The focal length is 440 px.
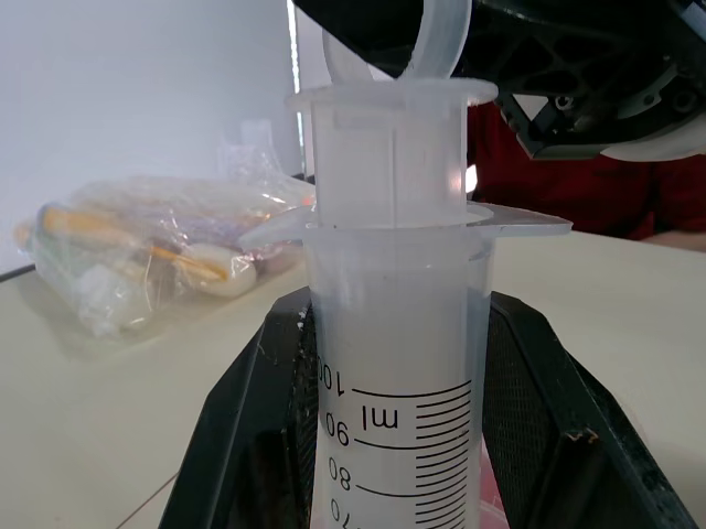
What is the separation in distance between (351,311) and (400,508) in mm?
41

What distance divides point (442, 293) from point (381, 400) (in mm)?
23

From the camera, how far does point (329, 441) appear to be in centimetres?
8.9

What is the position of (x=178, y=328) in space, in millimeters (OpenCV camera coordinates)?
(-158, 56, 390)

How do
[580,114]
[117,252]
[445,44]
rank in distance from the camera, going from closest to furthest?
[445,44] < [580,114] < [117,252]

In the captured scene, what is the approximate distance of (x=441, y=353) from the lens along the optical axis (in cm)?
7.8

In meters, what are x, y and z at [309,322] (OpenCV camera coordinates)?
(-0.008, 0.011, 0.084)

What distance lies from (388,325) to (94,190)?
507 mm

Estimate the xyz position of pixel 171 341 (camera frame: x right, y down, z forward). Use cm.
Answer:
(-15.8, 6.4, 37.6)

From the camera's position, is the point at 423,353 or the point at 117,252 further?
the point at 117,252

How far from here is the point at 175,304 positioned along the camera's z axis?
390 mm

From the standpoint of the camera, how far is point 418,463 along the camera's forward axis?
3.22 inches

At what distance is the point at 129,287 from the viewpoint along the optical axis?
35.4 centimetres

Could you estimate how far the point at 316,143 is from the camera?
8.0cm

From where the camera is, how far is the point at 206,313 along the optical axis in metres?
0.41

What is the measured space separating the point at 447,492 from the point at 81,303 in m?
0.35

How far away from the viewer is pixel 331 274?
7.9cm

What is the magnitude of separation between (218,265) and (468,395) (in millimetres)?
343

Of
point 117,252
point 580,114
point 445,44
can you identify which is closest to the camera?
point 445,44

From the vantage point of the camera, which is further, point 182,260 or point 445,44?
point 182,260

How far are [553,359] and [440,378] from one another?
2.0 cm

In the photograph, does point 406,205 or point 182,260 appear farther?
point 182,260

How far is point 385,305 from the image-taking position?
0.08m
